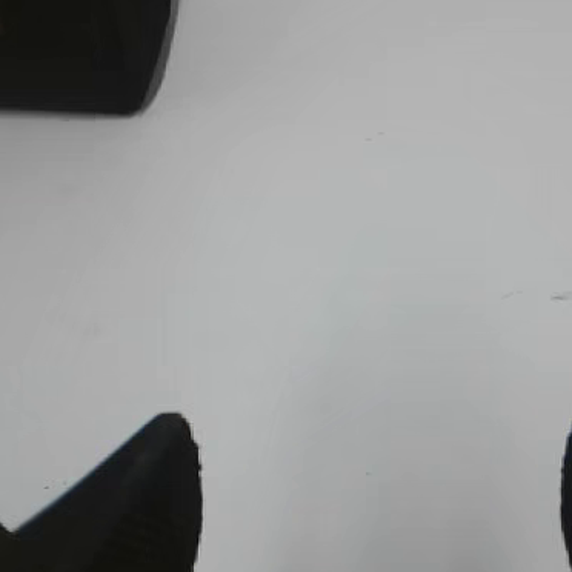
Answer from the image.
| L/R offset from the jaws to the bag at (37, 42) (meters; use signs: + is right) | -0.17 |
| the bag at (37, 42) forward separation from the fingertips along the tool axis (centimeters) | 32 |
